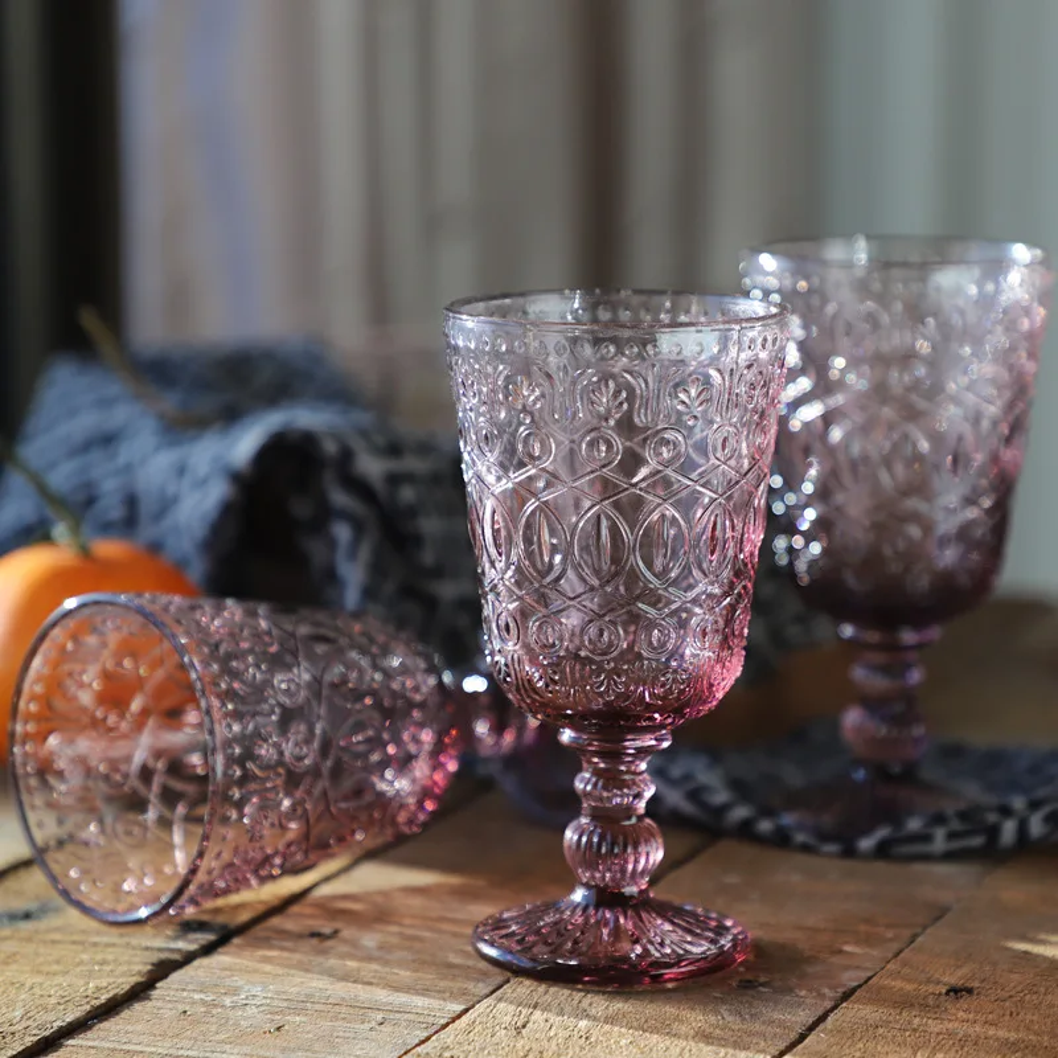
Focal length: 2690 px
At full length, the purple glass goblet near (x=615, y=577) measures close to 164 mm.
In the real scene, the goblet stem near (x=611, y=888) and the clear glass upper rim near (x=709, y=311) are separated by 146 mm, point to point.
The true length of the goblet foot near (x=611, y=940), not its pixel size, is 67 mm.
